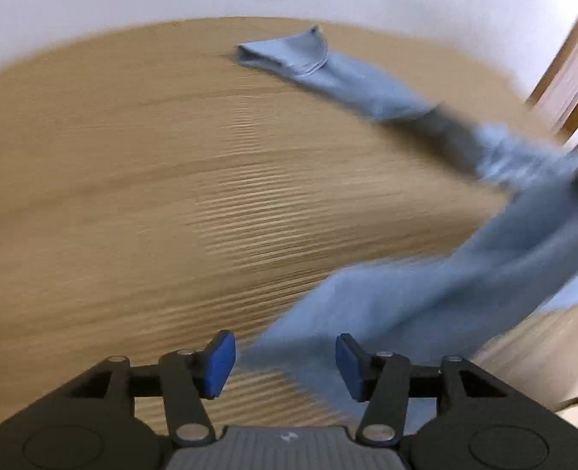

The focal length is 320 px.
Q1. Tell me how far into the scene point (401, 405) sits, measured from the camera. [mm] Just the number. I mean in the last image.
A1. 65

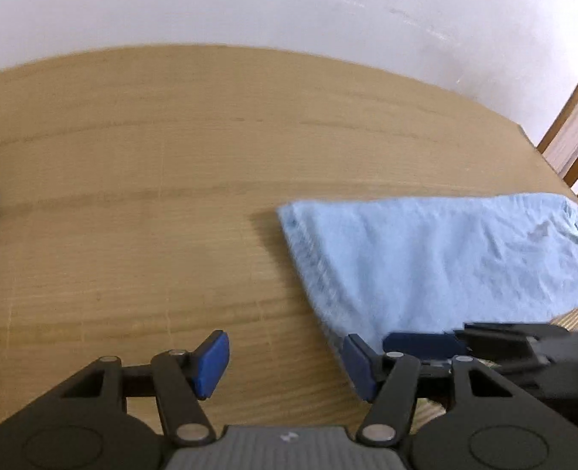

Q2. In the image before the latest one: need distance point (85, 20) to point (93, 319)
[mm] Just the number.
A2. 593

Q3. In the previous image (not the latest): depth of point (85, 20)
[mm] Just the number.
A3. 414

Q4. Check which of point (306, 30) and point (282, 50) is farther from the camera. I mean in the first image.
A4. point (306, 30)

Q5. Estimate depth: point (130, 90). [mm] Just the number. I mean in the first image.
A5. 341

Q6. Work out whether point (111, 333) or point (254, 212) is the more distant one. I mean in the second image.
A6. point (254, 212)

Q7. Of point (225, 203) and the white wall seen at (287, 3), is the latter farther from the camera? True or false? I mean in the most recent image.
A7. true

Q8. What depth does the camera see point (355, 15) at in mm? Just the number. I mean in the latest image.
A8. 558

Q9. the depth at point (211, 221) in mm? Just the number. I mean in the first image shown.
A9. 260

